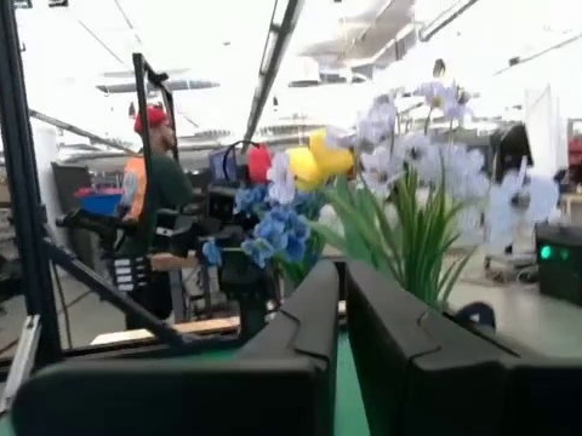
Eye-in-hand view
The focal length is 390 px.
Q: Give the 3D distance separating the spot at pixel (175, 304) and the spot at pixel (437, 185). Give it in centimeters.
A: 196.3
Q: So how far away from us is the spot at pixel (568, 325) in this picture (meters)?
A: 2.745
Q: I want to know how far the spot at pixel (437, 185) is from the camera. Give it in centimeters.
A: 26.8
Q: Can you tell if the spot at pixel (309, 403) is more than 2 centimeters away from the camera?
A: yep
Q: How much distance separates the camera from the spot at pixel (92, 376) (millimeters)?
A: 35
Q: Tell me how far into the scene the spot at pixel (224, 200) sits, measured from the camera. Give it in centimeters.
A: 59.9
